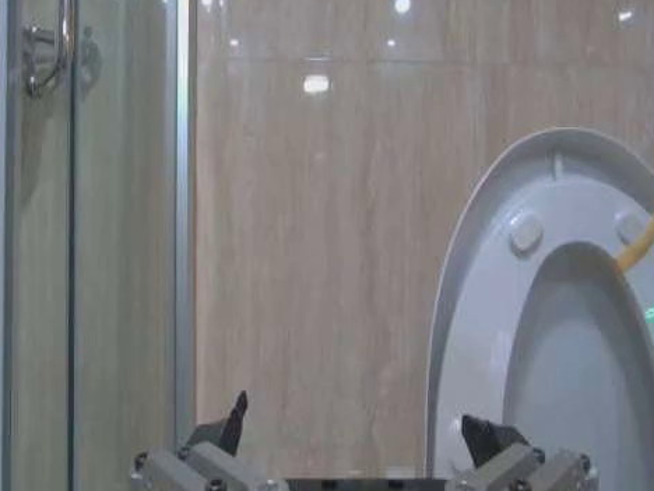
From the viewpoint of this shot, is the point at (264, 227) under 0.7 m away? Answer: no
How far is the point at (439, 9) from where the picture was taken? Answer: approximately 0.971 m
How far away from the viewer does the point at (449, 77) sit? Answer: approximately 0.963 m
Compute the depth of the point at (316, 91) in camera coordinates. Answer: approximately 0.961 m
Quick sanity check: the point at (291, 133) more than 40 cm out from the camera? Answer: yes
